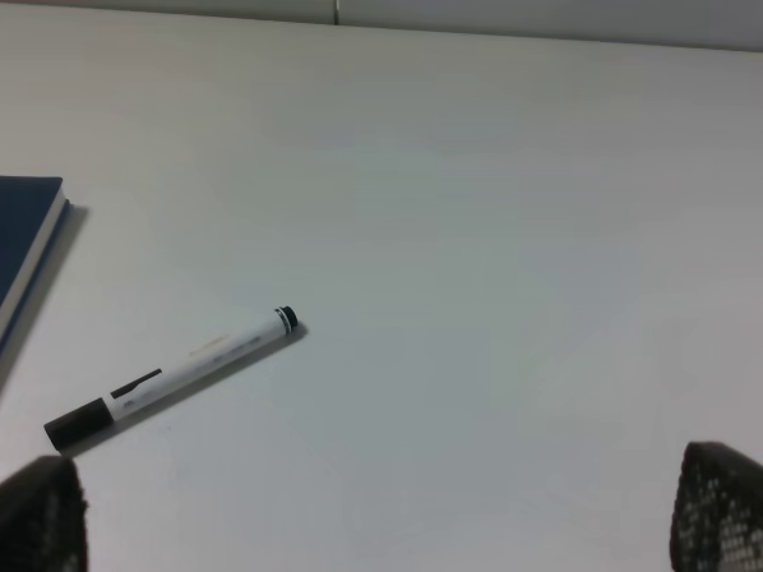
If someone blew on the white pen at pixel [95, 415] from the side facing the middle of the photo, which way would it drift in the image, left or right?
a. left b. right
a
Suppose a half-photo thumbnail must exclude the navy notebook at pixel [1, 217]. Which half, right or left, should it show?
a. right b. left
a
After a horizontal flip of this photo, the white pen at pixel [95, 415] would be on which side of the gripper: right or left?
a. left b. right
b
